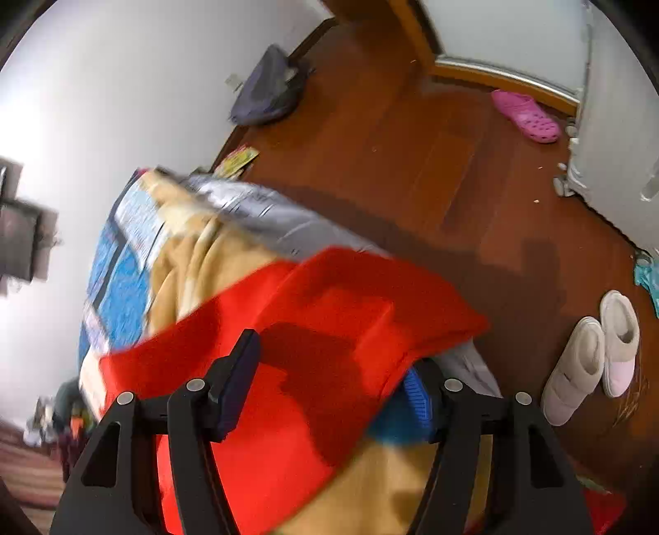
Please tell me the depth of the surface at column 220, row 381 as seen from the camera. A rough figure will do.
7 centimeters.
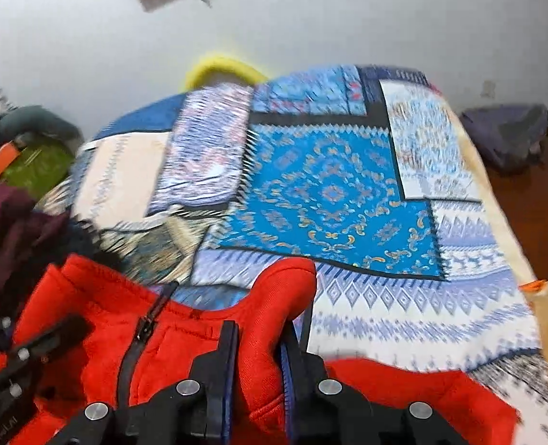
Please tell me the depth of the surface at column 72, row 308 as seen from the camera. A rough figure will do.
15 centimeters.
